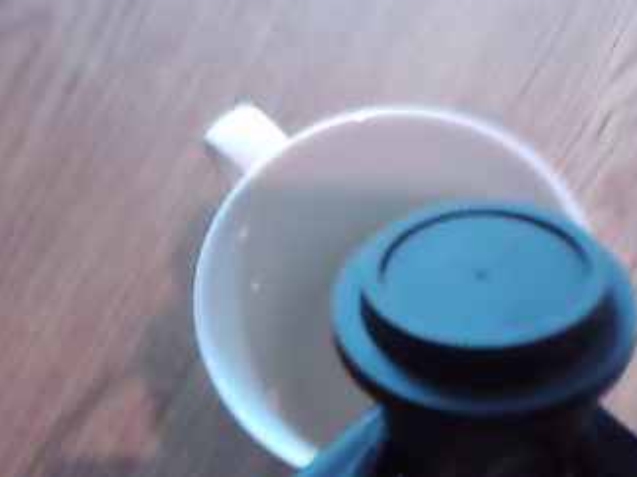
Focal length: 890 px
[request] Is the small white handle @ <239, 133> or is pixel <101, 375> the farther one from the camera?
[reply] pixel <101, 375>
